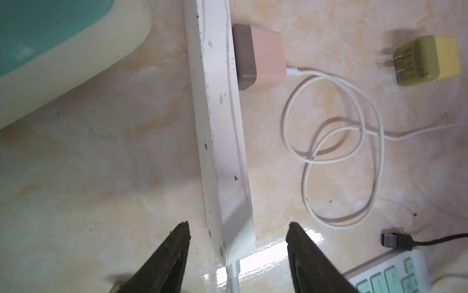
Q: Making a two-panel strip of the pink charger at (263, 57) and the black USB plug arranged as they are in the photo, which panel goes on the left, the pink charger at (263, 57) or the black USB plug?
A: the pink charger
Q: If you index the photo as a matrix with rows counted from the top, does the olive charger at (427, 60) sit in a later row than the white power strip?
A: no
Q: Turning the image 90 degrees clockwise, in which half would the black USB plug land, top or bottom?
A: bottom
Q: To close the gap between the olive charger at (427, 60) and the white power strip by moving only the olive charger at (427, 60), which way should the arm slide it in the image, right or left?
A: left
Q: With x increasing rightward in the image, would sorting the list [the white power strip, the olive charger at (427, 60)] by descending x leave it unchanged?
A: no
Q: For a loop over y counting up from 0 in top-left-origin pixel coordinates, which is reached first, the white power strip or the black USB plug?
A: the white power strip
